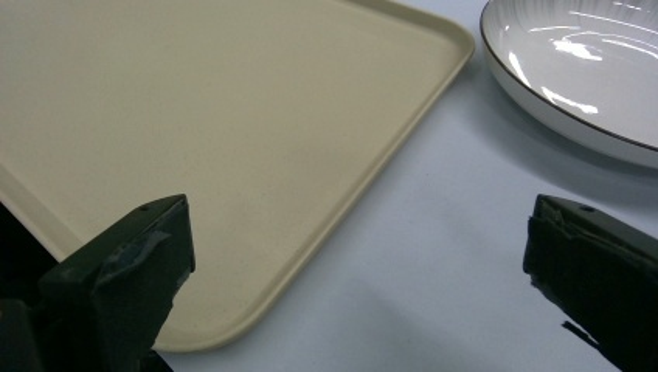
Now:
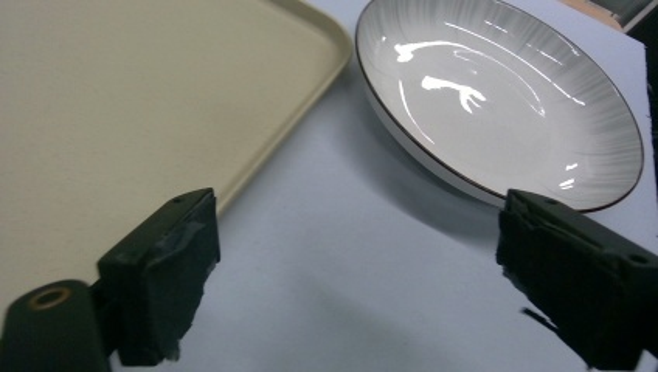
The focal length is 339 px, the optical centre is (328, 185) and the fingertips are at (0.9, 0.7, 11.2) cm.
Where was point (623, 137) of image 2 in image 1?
out of view
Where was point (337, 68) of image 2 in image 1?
[459, 64]
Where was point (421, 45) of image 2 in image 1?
[542, 36]
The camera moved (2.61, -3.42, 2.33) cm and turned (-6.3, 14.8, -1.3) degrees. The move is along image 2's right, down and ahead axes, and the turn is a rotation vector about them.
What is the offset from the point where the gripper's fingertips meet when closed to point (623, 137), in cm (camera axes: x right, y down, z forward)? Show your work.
Match in image 1: out of view, so can't triangulate
Depth by eye ≈ 21.1 cm
Right of the camera ≈ 18.6 cm
Down from the camera ≈ -3.1 cm
Offset = (right, down, depth) − fingertips = (18.6, -3.1, 21.1) − (0.9, 0.7, 11.2) = (17.7, -3.8, 9.9) cm
Would the fingertips close on that exact spot? no
